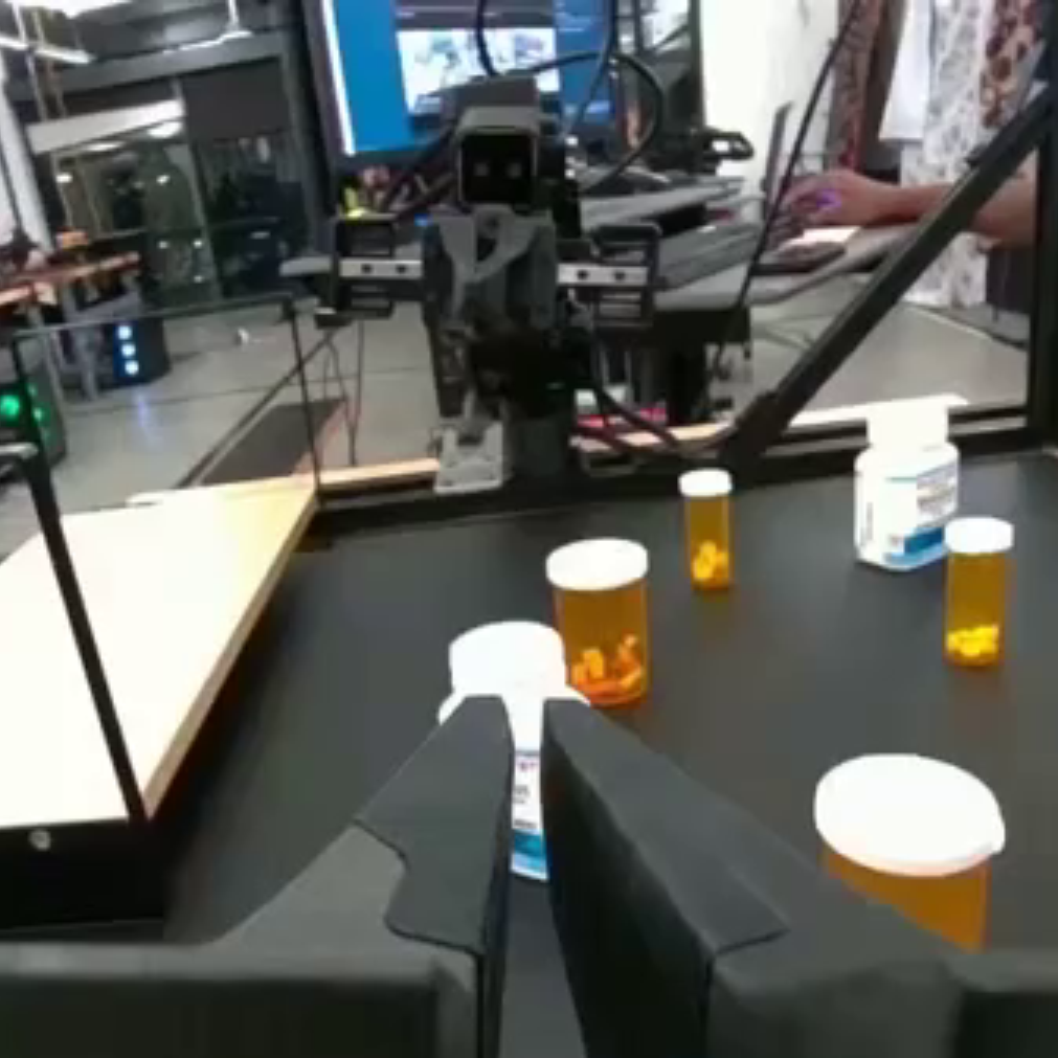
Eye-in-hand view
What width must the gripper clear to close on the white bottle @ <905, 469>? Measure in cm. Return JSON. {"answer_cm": 4.9}
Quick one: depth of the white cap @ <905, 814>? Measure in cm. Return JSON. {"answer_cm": 26.3}
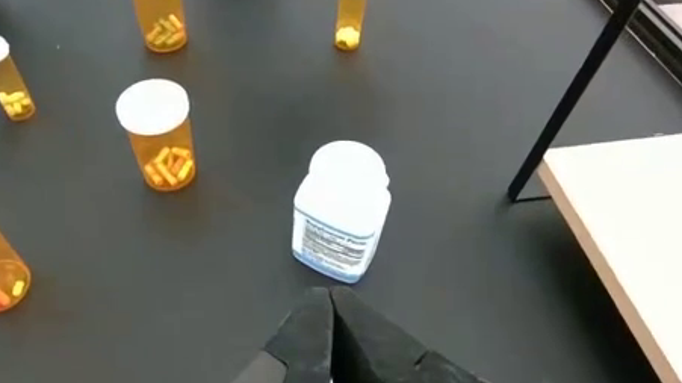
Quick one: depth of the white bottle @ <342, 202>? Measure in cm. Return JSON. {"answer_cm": 25.9}
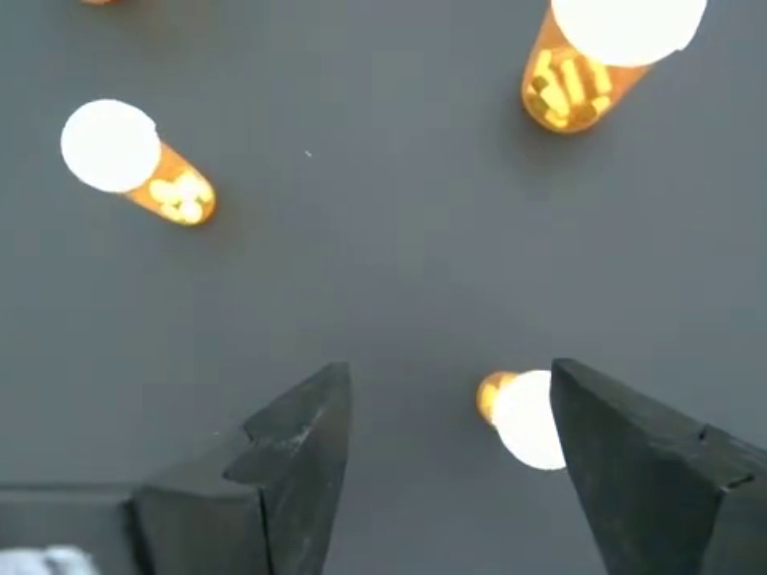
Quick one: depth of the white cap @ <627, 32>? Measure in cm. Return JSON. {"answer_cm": 15.1}
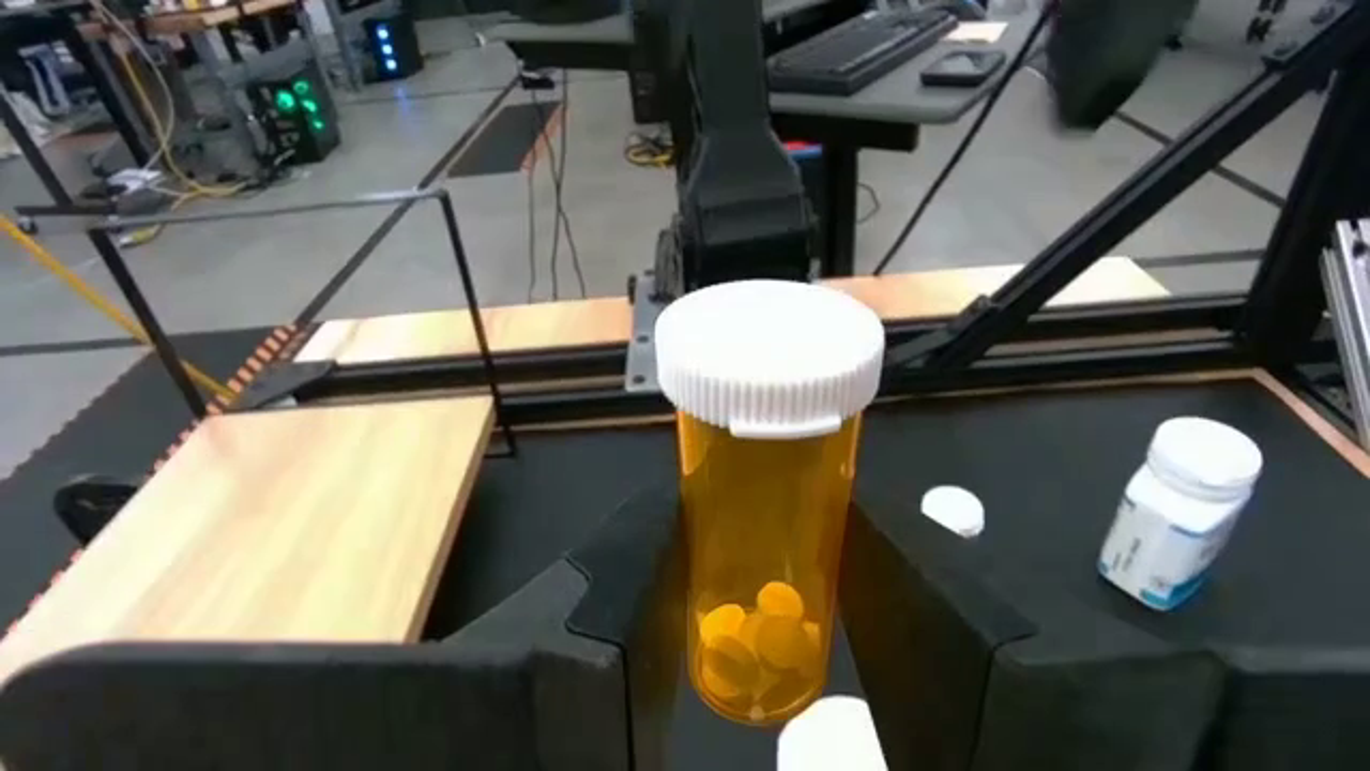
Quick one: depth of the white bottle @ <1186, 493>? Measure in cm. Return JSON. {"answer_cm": 29.9}
